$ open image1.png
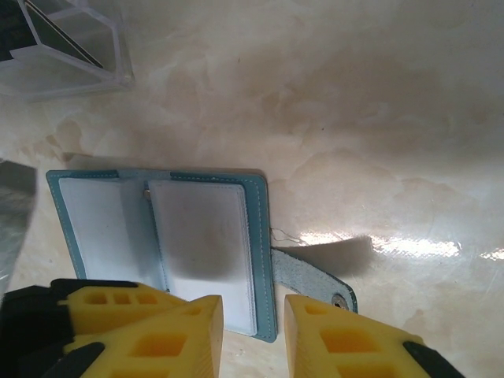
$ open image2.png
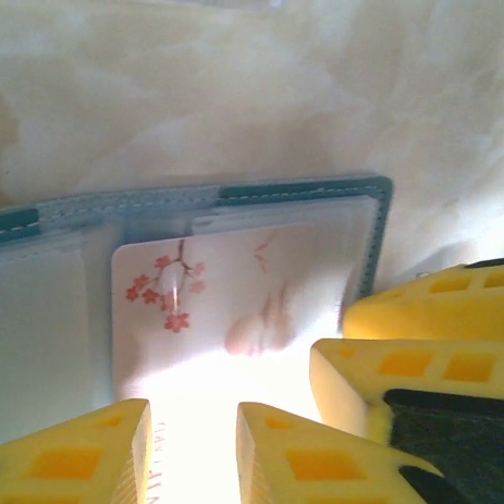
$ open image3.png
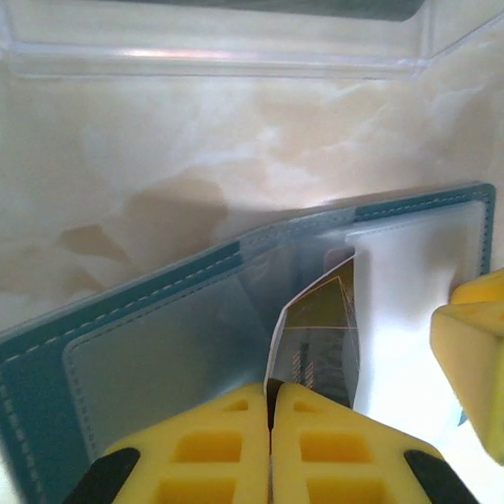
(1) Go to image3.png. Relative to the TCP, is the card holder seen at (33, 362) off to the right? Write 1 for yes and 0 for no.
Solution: 0
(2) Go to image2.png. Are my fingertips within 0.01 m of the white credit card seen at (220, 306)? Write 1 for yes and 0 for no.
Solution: 0
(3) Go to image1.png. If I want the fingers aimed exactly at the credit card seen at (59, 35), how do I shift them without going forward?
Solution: 0.088 m to the left and 0.076 m up to line up with the credit card seen at (59, 35).
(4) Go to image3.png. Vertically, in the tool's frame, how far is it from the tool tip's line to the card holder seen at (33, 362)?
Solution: The card holder seen at (33, 362) is 0.006 m up.
